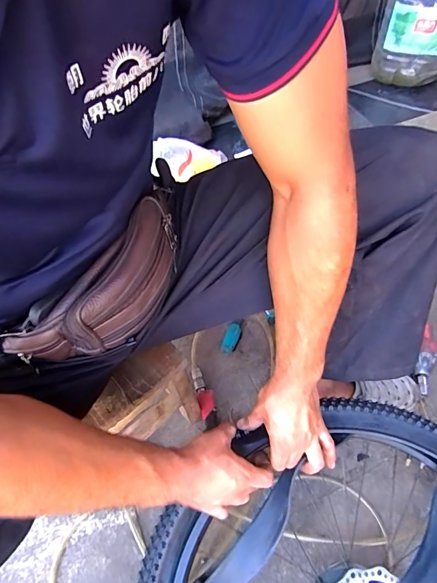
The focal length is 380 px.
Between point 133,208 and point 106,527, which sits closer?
point 133,208

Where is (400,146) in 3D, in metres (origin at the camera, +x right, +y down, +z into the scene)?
(0.189, -0.150, 0.391)

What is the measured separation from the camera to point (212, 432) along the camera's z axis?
0.471 metres

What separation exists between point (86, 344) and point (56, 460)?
4.37 inches

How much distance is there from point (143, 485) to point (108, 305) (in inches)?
7.21

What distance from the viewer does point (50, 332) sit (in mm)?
341

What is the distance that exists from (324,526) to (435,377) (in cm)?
39.6

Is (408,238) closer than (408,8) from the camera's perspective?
Yes

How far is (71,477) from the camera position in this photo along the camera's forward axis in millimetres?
307

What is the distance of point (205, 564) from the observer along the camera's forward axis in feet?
1.995

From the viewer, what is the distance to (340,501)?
64.8 cm

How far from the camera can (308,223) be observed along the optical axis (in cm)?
34.7

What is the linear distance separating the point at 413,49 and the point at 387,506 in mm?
1493

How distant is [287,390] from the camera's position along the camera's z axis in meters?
0.466

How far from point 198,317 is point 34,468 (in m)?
0.242

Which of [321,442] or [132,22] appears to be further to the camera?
[321,442]

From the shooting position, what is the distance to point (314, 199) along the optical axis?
0.333 meters

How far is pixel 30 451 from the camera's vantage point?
286mm

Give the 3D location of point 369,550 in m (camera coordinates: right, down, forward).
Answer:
(0.258, 0.442, 0.605)

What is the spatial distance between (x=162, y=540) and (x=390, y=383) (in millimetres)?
493

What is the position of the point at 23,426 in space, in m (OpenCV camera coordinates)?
(-0.148, 0.104, 0.294)

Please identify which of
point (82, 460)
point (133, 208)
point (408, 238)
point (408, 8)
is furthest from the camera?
point (408, 8)

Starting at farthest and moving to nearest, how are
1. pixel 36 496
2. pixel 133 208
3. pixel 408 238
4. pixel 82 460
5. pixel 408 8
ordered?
1. pixel 408 8
2. pixel 408 238
3. pixel 133 208
4. pixel 82 460
5. pixel 36 496
